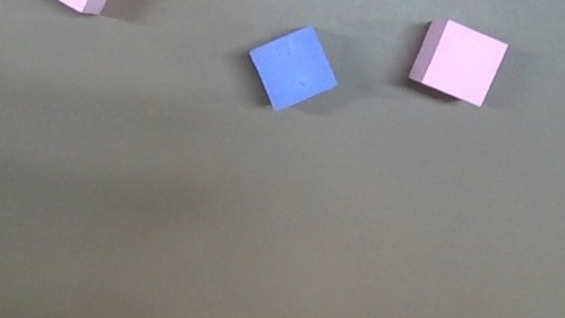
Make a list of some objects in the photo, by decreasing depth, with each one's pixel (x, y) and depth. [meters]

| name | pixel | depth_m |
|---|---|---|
| blue cube | [293, 68] | 0.538 |
| pink cube | [457, 60] | 0.533 |

